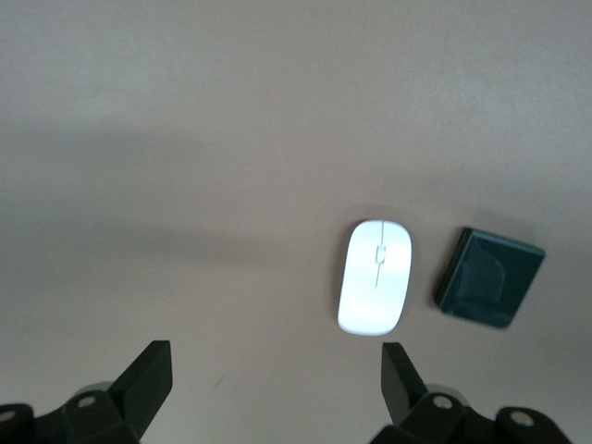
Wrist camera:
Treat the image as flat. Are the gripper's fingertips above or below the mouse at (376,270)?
Below.
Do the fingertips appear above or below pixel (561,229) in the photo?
Below.
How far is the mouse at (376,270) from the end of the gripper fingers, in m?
0.163 metres.
